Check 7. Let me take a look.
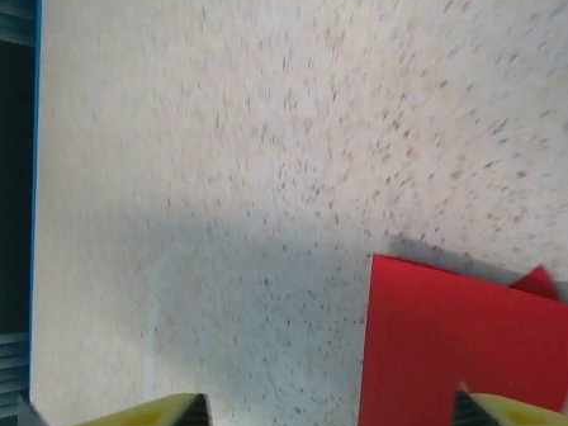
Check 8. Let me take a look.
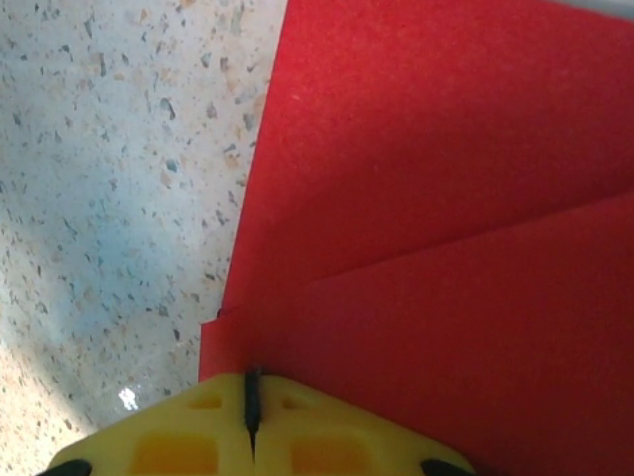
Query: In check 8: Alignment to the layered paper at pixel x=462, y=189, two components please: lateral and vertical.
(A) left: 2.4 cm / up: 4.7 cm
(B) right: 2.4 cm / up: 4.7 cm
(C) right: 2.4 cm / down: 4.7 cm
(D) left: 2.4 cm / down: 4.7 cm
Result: (B)
